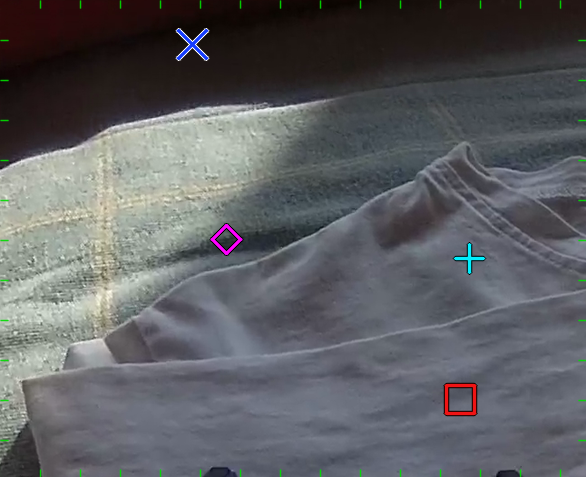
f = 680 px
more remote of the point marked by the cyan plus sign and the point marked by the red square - the point marked by the cyan plus sign
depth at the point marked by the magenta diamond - 26.2 centimeters
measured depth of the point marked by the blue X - 38.5 centimeters
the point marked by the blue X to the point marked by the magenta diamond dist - 17.1 centimeters
